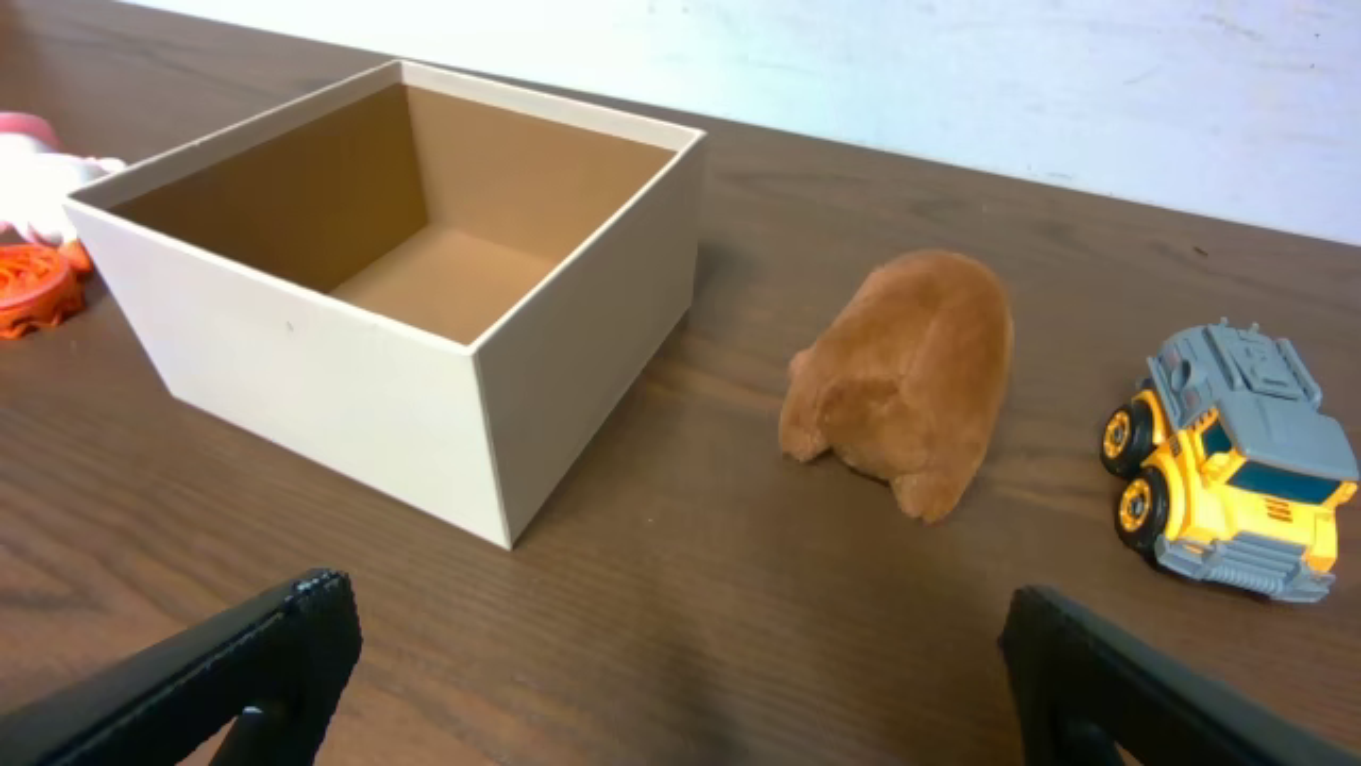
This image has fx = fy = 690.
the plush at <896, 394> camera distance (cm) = 27
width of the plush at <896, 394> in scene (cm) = 7
